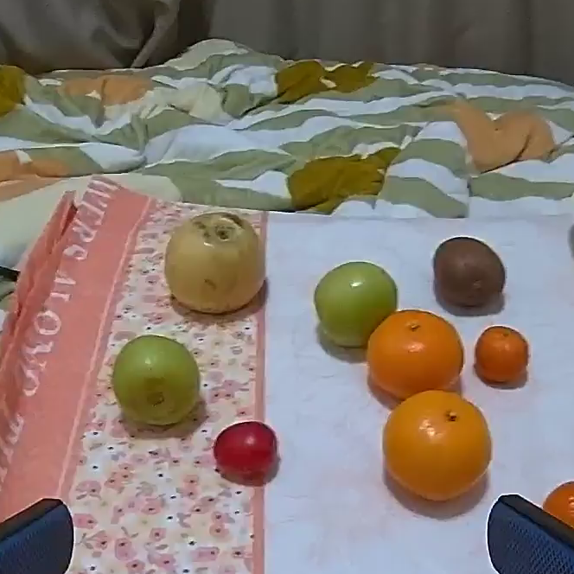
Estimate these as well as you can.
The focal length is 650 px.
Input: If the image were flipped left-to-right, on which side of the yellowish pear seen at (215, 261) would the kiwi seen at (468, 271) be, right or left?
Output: left
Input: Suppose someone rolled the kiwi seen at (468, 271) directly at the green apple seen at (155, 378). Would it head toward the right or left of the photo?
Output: left
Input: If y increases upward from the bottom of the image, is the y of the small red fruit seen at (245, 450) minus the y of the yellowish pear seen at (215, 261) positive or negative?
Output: negative
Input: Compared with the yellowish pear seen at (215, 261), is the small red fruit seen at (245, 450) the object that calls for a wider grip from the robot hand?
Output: no
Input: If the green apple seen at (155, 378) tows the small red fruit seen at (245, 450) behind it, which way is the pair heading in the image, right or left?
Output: left
